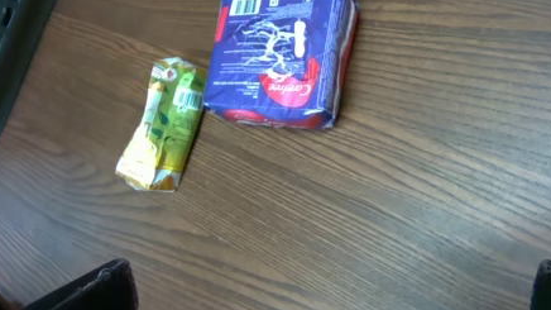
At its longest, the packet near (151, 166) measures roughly 5.3 inches.
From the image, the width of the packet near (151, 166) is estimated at 2.0 inches.
